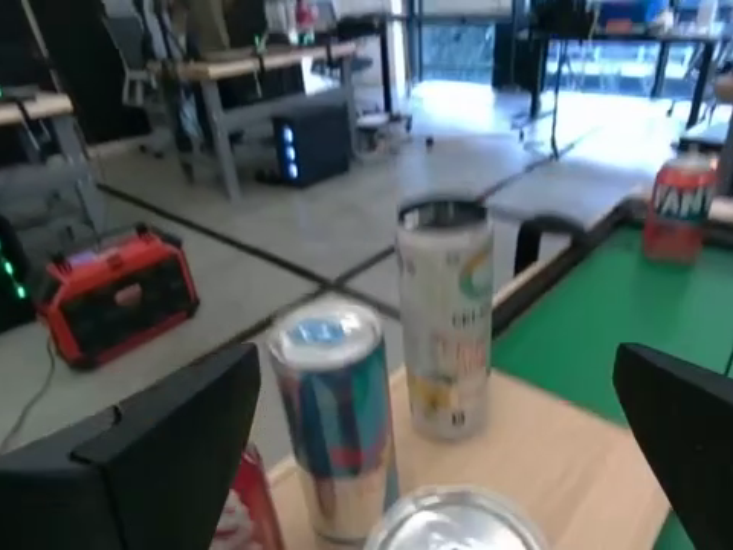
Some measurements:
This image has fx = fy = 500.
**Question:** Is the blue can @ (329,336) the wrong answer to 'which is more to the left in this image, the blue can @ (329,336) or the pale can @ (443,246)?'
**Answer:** No

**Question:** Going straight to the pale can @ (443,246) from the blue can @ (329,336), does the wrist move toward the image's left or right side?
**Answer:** Right

